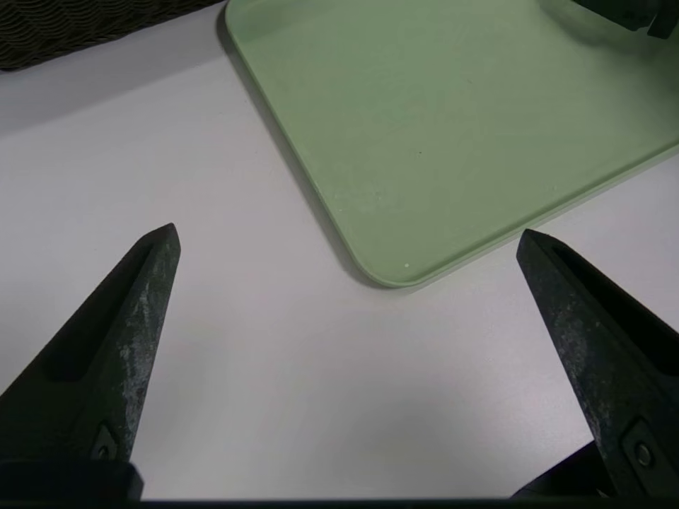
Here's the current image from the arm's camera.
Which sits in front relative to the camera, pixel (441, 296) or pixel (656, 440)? Pixel (656, 440)
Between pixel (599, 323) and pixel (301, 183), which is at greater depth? Pixel (301, 183)
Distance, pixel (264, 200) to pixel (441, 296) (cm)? 13.9 cm
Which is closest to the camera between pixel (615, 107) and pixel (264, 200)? Pixel (264, 200)
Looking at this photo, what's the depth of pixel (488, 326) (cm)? 31.5 cm
